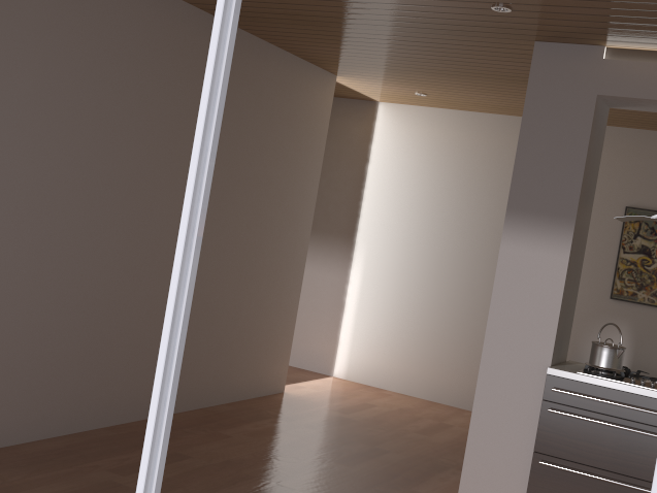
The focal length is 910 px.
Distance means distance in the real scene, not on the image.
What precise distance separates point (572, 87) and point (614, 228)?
3.01m

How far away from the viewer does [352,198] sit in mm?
8899

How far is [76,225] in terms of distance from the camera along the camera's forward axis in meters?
5.24

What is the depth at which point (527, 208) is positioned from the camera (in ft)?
16.8

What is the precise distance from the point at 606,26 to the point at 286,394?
4278 millimetres

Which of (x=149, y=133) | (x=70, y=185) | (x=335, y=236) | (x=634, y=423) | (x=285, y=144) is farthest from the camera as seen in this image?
(x=335, y=236)

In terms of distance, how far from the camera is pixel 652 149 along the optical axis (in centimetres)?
764

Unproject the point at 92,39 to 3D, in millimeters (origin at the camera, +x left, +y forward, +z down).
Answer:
(1305, 5108, -1145)

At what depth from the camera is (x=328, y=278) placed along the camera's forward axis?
29.4 feet

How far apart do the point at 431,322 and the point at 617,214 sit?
194 centimetres

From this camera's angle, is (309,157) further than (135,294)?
Yes

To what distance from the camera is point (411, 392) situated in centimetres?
853

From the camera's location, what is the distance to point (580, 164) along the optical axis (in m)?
5.01

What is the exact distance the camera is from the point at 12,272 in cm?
488

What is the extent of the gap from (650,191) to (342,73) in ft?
9.11

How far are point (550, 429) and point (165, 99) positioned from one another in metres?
3.04

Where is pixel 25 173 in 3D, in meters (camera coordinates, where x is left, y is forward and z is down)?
(1.58, 4.84, -0.38)

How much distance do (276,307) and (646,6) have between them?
412cm

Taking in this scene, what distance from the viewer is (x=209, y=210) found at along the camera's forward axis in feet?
20.9

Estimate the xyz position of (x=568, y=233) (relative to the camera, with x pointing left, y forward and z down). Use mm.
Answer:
(-1332, 5017, -72)

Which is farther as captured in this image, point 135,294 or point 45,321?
point 135,294

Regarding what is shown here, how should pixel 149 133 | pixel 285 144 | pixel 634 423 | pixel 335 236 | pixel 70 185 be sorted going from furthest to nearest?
pixel 335 236, pixel 285 144, pixel 149 133, pixel 70 185, pixel 634 423

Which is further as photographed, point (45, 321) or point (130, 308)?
point (130, 308)
